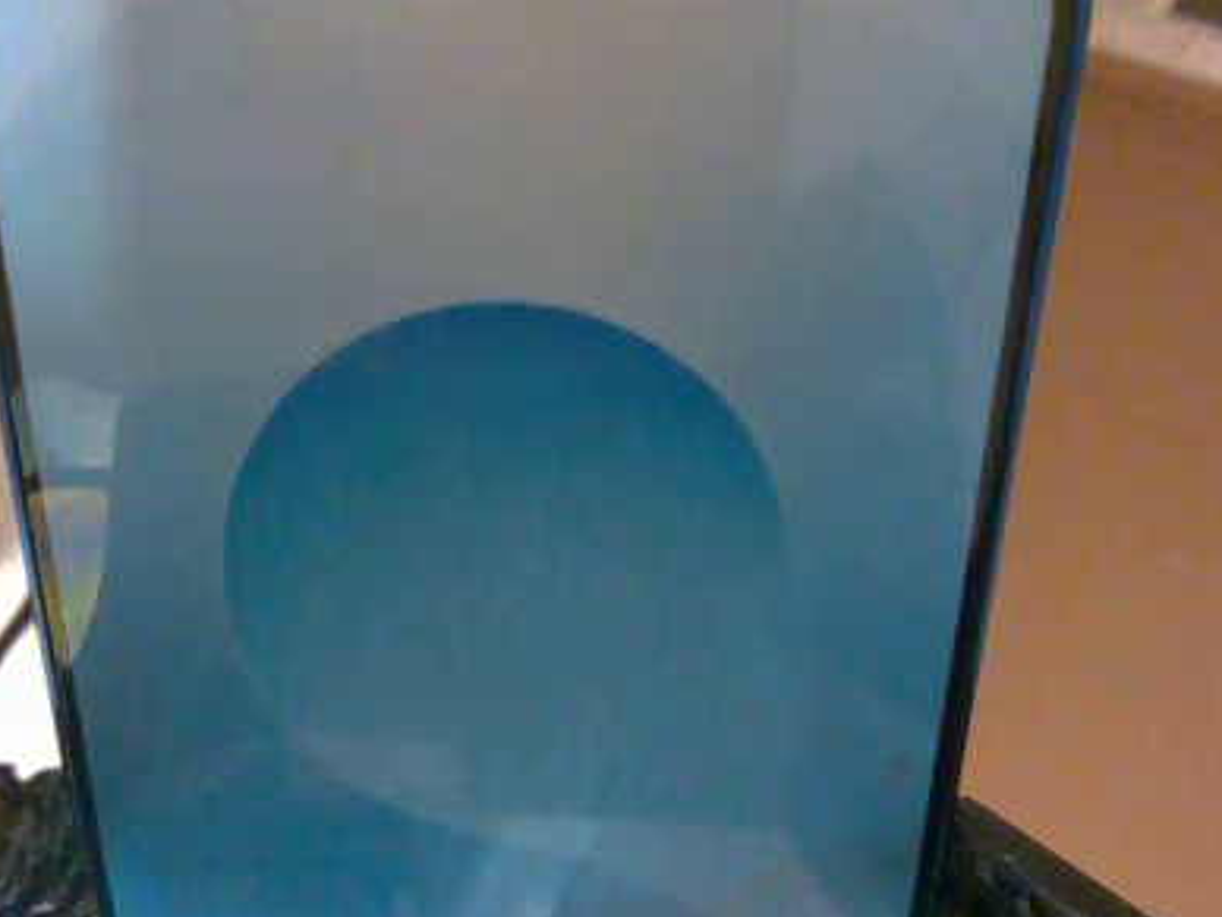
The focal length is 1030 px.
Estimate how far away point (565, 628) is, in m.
0.08
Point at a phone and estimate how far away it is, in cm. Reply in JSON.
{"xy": [508, 222], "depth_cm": 6.9}
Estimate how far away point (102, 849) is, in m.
0.09
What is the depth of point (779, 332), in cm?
7.1
